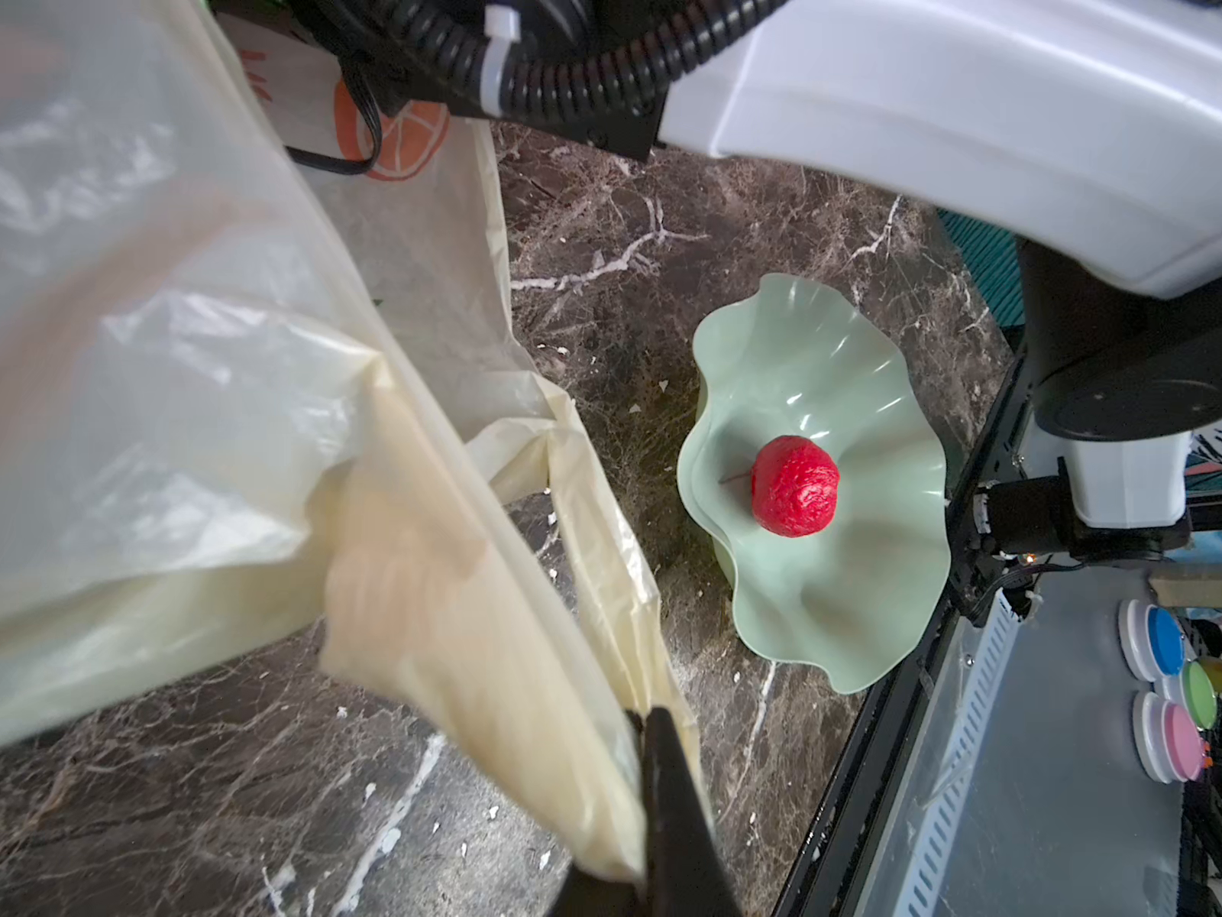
The width across the red fruit @ (x=792, y=475) works out to 0.05 meters.
Ranking the red fruit @ (x=792, y=475) and the wavy green dish by depth, the farther comes out as the wavy green dish.
The segment joining the red fruit @ (x=792, y=475) and the wavy green dish @ (x=803, y=371) has a length of 0.10 meters.
